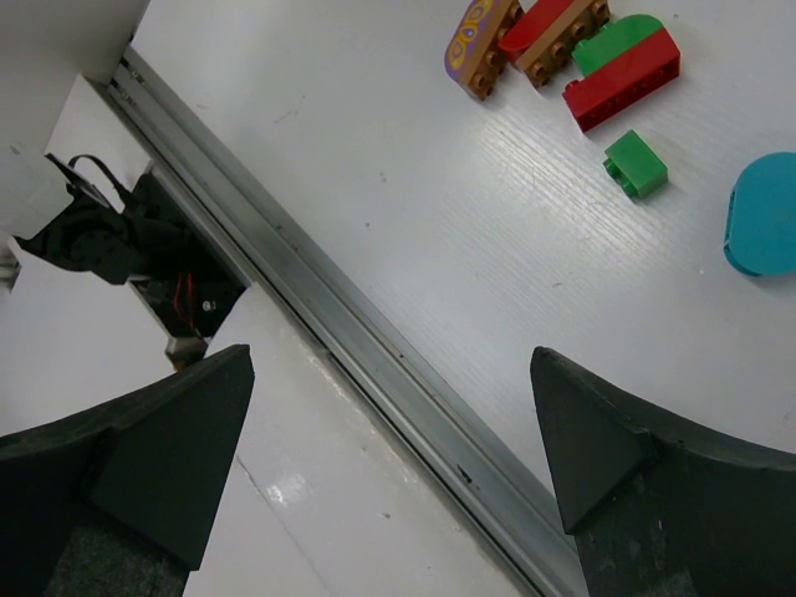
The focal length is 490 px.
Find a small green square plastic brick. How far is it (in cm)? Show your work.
Pixel: (631, 164)
Opposite edges: (614, 143), (655, 190)
Size in the image = √((655 - 614)² + (190 - 143)²) = 62 px
Physical size ≈ 3.8 cm
Distance from the camera = focal length · physical size / size in the image = 490 · 3.8 / 62 = 30.0 cm
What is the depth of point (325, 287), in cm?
43.0
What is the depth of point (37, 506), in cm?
6.5
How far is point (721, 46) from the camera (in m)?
0.286
